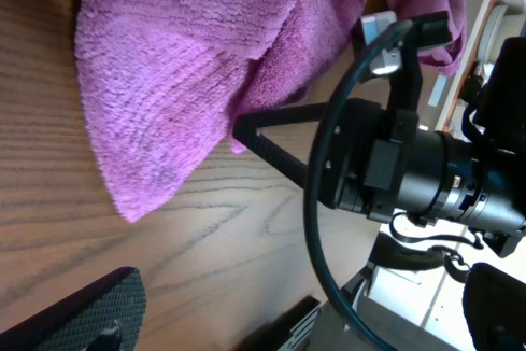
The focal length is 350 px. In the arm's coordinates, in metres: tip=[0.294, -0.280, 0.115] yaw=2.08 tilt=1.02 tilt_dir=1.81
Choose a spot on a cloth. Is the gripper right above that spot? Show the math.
Cloth: at (188, 82)
Going straight down, the gripper lands at: (46, 132)
Offset right in the image ≈ 0.071 m
Offset up in the image ≈ -0.003 m
Image right, in the arm's axes = (cos(yaw), sin(yaw)) = (cos(2.08), sin(2.08)) = (-0.487, 0.873)
Image up, in the arm's axes = (-sin(yaw), cos(yaw)) = (-0.873, -0.487)
Move = offset right * image right + offset up * image up = 0.071 * (-0.487, 0.873) + (-0.003) * (-0.873, -0.487) = (-0.032, 0.063) m
New position = tip + move = (0.294, -0.280) + (-0.032, 0.063) = (0.262, -0.217) m
Length of the move = sqrt((-0.032)^2 + 0.063^2) = 0.071 m
Lined up (within 0.02 m)? 0.071 >= 0.02, so no
